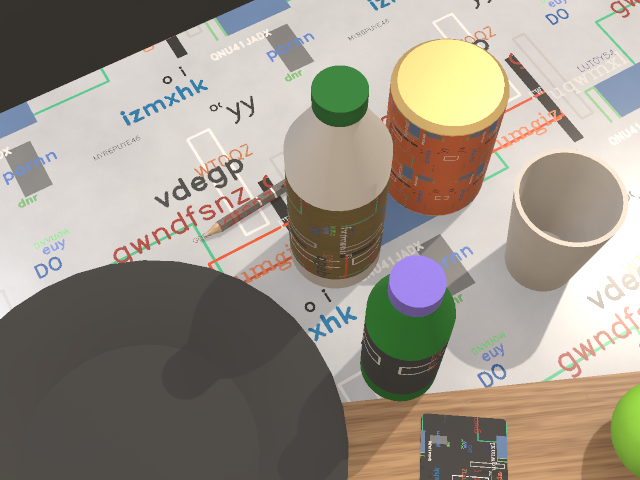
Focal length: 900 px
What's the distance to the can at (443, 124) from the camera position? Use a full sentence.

Seen from the camera, the can at (443, 124) lies at a depth of 0.541 m.

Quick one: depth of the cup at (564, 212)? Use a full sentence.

The distance from the camera to the cup at (564, 212) is 0.604 m.

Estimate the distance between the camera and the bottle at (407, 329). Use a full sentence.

Along the camera's viewing axis, the bottle at (407, 329) is 0.484 m out.

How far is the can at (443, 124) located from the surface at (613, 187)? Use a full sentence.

Measured in 3D, the distance from the can at (443, 124) to the surface at (613, 187) is 0.113 m.

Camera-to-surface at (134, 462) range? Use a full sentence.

The z-distance from the camera to the surface at (134, 462) is 0.555 m.

